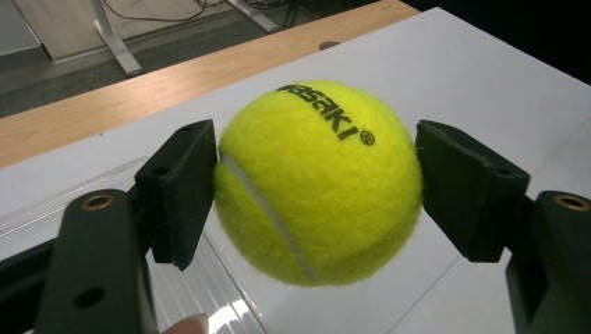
Which sits further from the lens, the spot at pixel (464, 224) or the spot at pixel (130, 139)?
=> The spot at pixel (130, 139).
Quick one: depth of the spot at pixel (116, 123)? Roughly is fine.
=> Approximately 0.35 m.
In terms of depth, which comes first from the camera: the spot at pixel (508, 308) or the spot at pixel (548, 145)?
=> The spot at pixel (508, 308).
For this image, determine the depth of the spot at pixel (395, 273). Roughly is fine.
=> Approximately 0.24 m.
Tell me the distance from the viewpoint to the spot at pixel (91, 82). Roughly is fine.
=> Approximately 1.36 m.
Measure the spot at pixel (130, 139) to the spot at pixel (395, 273), straight line. Roughly is fine.
=> Approximately 0.28 m.
